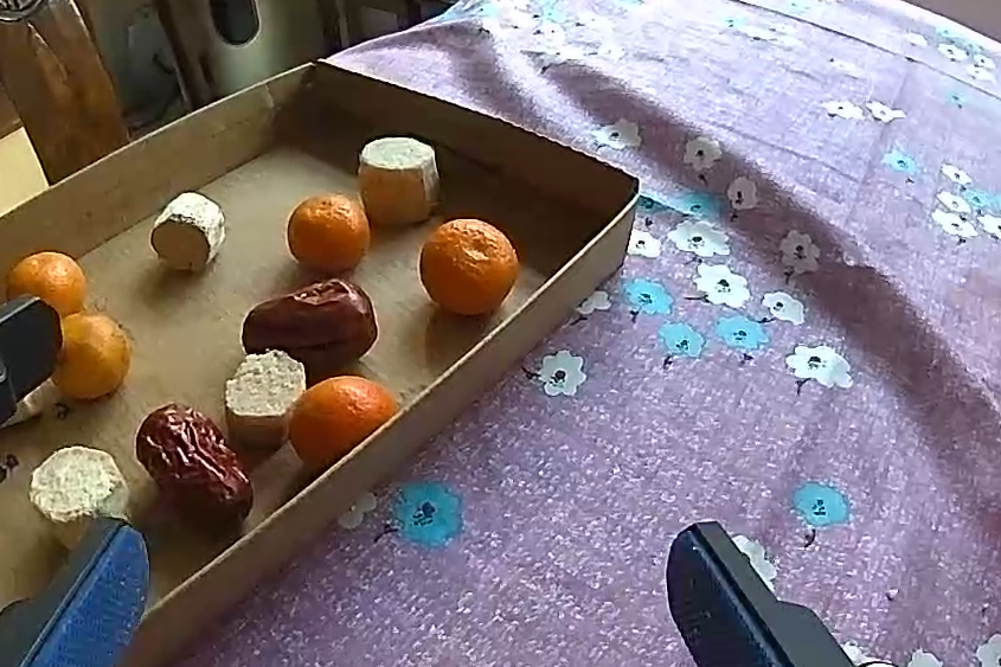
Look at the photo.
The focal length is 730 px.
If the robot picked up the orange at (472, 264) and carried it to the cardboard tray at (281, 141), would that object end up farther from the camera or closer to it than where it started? Farther.
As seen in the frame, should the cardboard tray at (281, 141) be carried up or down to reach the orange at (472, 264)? Down.
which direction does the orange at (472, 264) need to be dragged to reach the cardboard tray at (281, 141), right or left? Left.
